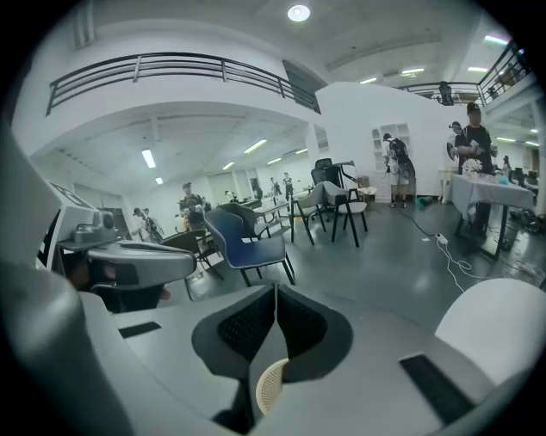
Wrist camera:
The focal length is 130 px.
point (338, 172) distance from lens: 2.34 meters
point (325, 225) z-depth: 2.34 meters
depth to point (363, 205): 1.52 meters
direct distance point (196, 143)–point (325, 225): 4.07 meters
